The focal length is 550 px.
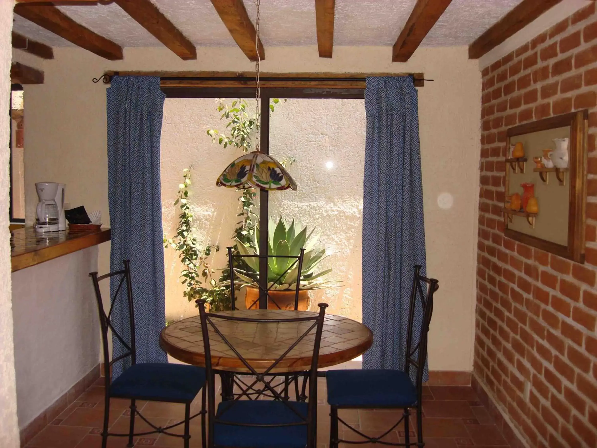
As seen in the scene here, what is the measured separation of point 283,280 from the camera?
4.23 metres

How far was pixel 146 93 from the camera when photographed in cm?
371

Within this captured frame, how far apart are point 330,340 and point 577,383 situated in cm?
105

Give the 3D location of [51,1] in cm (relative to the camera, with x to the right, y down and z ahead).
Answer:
(-88, -79, 196)

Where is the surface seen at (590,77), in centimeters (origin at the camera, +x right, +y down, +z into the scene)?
(116, -58, 219)

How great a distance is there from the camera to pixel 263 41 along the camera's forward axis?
362 centimetres

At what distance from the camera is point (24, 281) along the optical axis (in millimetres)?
2994

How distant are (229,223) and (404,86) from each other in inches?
78.9

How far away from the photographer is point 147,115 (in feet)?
12.2

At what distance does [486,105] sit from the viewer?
360 cm

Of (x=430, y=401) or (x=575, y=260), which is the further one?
(x=430, y=401)

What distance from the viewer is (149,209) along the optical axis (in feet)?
12.3

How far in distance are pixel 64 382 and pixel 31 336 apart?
0.55m

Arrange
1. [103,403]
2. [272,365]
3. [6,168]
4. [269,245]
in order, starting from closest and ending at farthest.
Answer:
[6,168]
[272,365]
[103,403]
[269,245]

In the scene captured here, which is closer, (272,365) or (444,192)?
(272,365)

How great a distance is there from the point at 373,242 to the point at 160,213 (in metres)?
1.47

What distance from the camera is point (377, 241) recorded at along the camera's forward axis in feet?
12.1

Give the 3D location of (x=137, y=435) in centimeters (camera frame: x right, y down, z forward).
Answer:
(-89, 116, 303)

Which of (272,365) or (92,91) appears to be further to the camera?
(92,91)

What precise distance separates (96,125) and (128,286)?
1393 millimetres

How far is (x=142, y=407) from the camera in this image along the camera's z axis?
3475 mm

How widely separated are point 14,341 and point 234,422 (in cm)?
132

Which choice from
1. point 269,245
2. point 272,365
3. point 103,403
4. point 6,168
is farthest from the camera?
point 269,245
